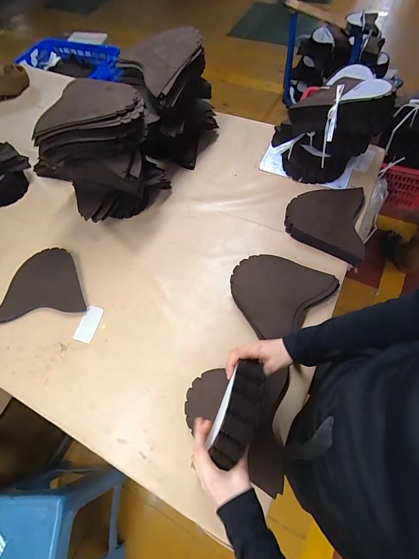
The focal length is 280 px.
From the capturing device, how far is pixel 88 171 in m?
0.737

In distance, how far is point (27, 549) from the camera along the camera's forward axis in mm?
778

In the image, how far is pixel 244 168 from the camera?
97.9cm

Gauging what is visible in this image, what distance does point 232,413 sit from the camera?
407 millimetres

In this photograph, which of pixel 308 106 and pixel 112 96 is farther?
pixel 308 106

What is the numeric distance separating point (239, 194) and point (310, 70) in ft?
4.993

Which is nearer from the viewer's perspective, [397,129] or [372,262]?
[397,129]

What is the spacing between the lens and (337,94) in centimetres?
72.6

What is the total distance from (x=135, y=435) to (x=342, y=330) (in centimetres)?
49.9

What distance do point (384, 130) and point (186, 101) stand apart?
637 mm

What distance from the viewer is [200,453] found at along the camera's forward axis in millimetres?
417

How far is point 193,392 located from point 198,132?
0.814 meters

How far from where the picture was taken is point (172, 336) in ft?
2.429

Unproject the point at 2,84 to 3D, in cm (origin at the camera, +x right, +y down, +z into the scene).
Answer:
(-88.4, -83.1, 120.9)

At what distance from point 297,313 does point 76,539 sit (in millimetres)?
1200

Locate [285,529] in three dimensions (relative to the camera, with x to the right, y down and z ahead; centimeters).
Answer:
(29.2, 96.2, 108.8)

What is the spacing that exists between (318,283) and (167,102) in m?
0.645

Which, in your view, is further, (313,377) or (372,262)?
(372,262)

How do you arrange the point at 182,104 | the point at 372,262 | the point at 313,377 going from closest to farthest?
the point at 313,377
the point at 182,104
the point at 372,262

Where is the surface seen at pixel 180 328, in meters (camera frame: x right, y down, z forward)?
(-0.076, 0.130, 0.746)

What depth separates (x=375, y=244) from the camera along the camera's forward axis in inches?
60.23

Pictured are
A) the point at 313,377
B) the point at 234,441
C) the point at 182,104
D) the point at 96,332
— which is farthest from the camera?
the point at 182,104

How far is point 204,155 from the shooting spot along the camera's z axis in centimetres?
100.9
